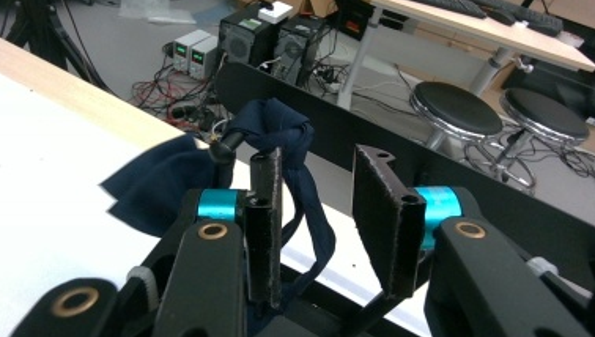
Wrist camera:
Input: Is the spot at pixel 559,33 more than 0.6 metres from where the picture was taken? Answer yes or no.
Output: yes
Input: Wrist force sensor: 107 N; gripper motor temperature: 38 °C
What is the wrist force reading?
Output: The wrist force sensor reads 107 N.
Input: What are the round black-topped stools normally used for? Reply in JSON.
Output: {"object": "stool", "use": "sitting"}
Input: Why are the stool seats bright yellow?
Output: The stool seats aren't yellow; they are black.
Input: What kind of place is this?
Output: A cluttered lab or workshop
